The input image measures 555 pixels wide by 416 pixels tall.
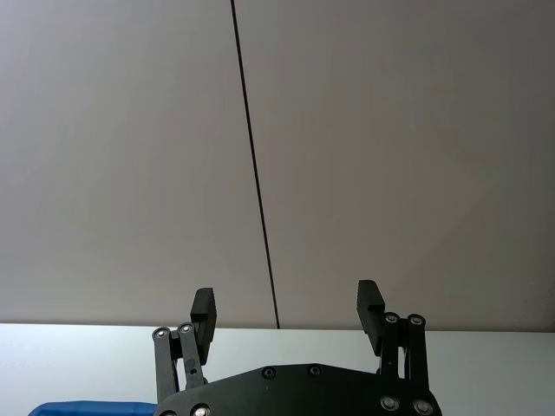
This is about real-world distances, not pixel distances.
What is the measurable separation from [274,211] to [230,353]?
0.781 ft

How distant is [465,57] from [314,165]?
0.731ft

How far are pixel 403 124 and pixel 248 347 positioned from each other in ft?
1.342

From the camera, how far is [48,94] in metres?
0.520

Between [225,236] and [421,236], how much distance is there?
0.297m

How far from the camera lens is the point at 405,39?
1.335ft

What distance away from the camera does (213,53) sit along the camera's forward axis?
457mm

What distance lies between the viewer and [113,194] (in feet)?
1.849

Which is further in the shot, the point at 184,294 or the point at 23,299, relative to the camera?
the point at 23,299

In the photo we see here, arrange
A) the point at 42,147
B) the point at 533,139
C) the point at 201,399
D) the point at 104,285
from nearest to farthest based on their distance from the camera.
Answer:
1. the point at 201,399
2. the point at 533,139
3. the point at 42,147
4. the point at 104,285

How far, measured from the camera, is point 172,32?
1.498 feet

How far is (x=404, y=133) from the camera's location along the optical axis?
445mm

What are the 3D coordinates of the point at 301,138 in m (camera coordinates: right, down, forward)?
(0.036, -0.098, 0.474)

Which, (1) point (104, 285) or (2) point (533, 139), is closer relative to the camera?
(2) point (533, 139)

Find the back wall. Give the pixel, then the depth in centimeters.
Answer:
[391,130], 44.8 centimeters

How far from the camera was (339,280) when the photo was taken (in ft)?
1.774

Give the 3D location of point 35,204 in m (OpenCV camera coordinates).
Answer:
(-0.425, -0.008, 0.598)

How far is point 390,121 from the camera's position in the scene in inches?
17.47
